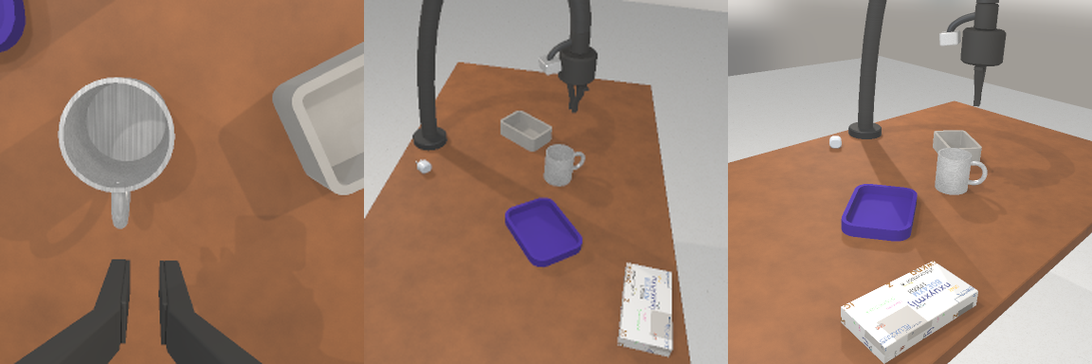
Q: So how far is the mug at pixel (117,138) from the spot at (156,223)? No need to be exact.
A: distance from the mug at pixel (117,138) to the spot at (156,223) is roughly 8cm
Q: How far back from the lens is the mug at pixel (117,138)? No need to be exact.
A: The camera sees the mug at pixel (117,138) at a depth of 29cm.
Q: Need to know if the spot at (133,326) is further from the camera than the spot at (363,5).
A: Yes
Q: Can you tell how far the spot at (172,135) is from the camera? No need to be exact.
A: The distance from the camera to the spot at (172,135) comes out to 22cm.
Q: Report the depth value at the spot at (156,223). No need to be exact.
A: Measured from the camera, the spot at (156,223) is 32cm away.
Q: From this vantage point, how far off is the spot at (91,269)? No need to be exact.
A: The camera is separated from the spot at (91,269) by 32cm.
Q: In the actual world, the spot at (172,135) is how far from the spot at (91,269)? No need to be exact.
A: In the real scene, the spot at (172,135) and the spot at (91,269) are separated by 17cm, point to point.
